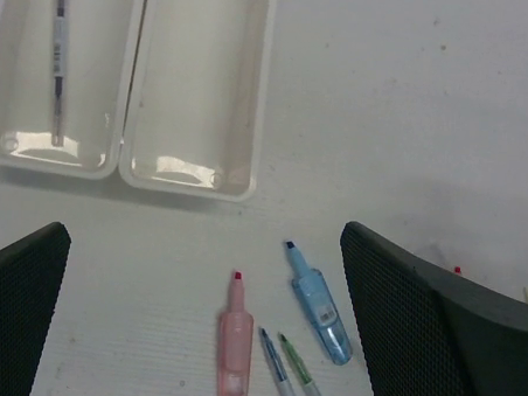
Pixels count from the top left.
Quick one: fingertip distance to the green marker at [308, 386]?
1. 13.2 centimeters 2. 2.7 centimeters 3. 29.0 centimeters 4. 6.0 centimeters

3

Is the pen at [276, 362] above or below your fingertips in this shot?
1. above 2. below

2

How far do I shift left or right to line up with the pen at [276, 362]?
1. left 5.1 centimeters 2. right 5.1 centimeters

2

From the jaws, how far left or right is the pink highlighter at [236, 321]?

Right 1.8 centimeters.

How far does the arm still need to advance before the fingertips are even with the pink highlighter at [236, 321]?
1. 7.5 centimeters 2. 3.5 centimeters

1

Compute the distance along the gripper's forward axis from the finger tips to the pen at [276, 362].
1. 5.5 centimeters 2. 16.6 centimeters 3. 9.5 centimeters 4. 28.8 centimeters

1

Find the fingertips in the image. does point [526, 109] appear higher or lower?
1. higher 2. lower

1

